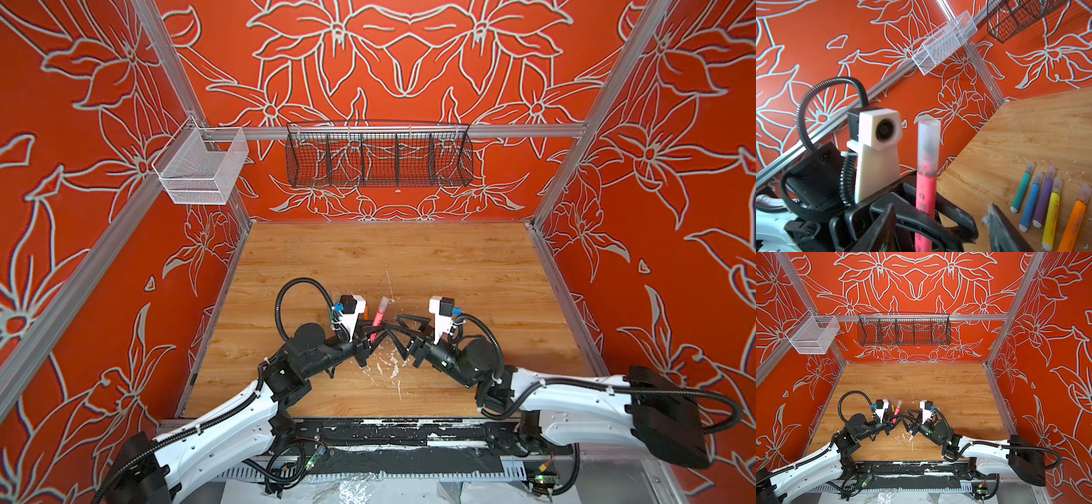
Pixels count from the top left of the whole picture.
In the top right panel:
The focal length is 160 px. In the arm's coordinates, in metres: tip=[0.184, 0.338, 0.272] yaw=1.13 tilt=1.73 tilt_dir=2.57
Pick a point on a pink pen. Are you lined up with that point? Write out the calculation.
Pink pen: at (925, 206)
Going straight down, the gripper lands at: (959, 235)
Gap right in the image: about -0.016 m
Gap up in the image: about 0.020 m
Image right, in the arm's axes = (cos(yaw), sin(yaw)) = (cos(1.13), sin(1.13)) = (0.427, 0.904)
Image up, in the arm's axes = (-sin(yaw), cos(yaw)) = (-0.904, 0.427)
Move = gap right * image right + gap up * image up = -0.016 * (0.427, 0.904) + 0.020 * (-0.904, 0.427) = (-0.025, -0.006) m
New position = tip + move = (0.184, 0.338) + (-0.025, -0.006) = (0.159, 0.332) m
Length of the move = sqrt((-0.025)^2 + (-0.006)^2) = 0.026 m
Lined up (within 0.02 m)? 0.026 >= 0.02, so no
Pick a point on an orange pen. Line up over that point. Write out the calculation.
Orange pen: at (1072, 226)
Going straight down, the gripper lands at: (959, 235)
Gap right in the image: about 0.083 m
Gap up in the image: about 0.126 m
Image right, in the arm's axes = (cos(yaw), sin(yaw)) = (cos(1.13), sin(1.13)) = (0.427, 0.904)
Image up, in the arm's axes = (-sin(yaw), cos(yaw)) = (-0.904, 0.427)
Move = gap right * image right + gap up * image up = 0.083 * (0.427, 0.904) + 0.126 * (-0.904, 0.427) = (-0.078, 0.129) m
New position = tip + move = (0.184, 0.338) + (-0.078, 0.129) = (0.106, 0.467) m
Length of the move = sqrt((-0.078)^2 + 0.129^2) = 0.151 m
Lined up to begin with (within 0.02 m)? 0.151 >= 0.02, so no
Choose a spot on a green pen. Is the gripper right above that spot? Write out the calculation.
Green pen: at (1021, 191)
Going straight down, the gripper lands at: (959, 235)
Gap right in the image: about 0.053 m
Gap up in the image: about 0.233 m
Image right, in the arm's axes = (cos(yaw), sin(yaw)) = (cos(1.13), sin(1.13)) = (0.427, 0.904)
Image up, in the arm's axes = (-sin(yaw), cos(yaw)) = (-0.904, 0.427)
Move = gap right * image right + gap up * image up = 0.053 * (0.427, 0.904) + 0.233 * (-0.904, 0.427) = (-0.188, 0.147) m
New position = tip + move = (0.184, 0.338) + (-0.188, 0.147) = (-0.004, 0.485) m
Length of the move = sqrt((-0.188)^2 + 0.147^2) = 0.239 m
Lined up (within 0.02 m)? 0.239 >= 0.02, so no
